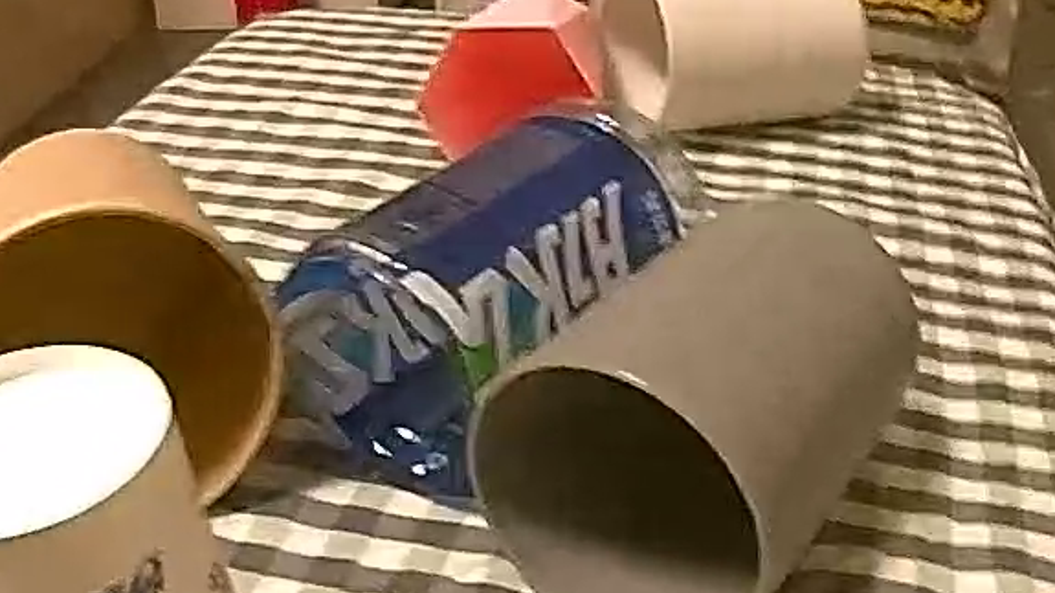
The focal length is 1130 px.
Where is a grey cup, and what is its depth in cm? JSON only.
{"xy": [661, 463], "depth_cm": 27.9}
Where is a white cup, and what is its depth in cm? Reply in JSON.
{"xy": [61, 571], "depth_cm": 15.9}
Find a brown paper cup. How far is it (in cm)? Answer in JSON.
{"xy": [182, 307], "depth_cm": 30.9}
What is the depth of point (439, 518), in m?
0.278
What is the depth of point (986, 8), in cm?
195.2
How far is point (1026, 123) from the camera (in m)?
1.062
